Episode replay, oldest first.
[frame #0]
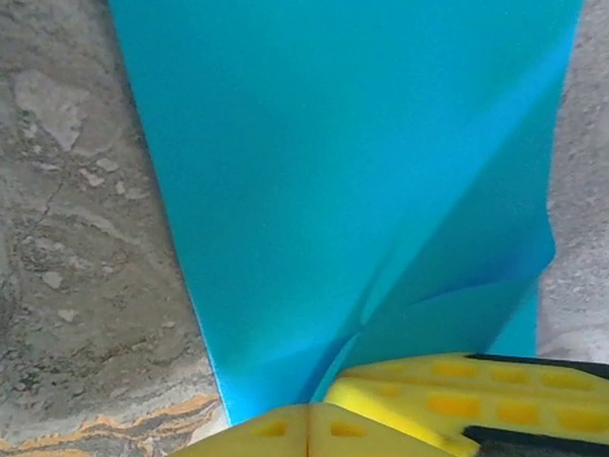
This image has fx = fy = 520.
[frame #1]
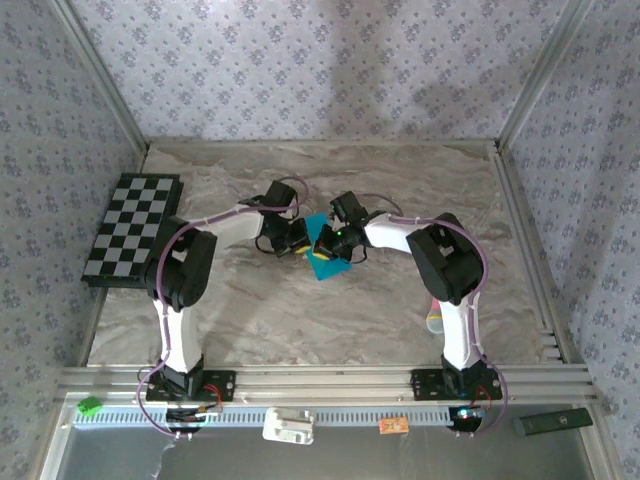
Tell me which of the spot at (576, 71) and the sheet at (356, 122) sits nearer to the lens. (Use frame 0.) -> The sheet at (356, 122)
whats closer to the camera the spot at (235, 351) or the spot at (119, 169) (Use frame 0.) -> The spot at (119, 169)
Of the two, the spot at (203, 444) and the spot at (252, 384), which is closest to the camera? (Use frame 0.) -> The spot at (203, 444)
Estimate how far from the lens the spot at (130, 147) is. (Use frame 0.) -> Approx. 7.8 centimetres
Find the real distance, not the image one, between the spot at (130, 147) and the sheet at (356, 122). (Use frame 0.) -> Approx. 4.2 centimetres
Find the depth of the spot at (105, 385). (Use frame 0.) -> Approx. 9.0 centimetres
